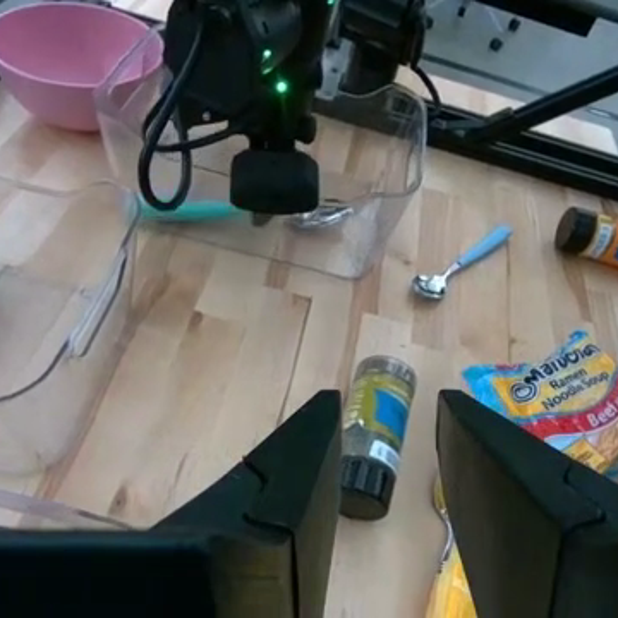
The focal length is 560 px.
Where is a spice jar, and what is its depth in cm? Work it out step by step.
Position in the image: (375, 428)
Edges: (356, 517), (388, 355)
Size in the image = √((388 - 356)² + (517 - 355)²) = 165 px
Physical size ≈ 11.0 cm
Depth = focal length · physical size / size in the image = 560 · 11.0 / 165 = 37.3 cm
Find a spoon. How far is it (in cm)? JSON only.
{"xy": [201, 210], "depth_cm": 48.4}
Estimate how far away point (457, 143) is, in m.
0.657
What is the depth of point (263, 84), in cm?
35.8
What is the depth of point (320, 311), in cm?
46.2
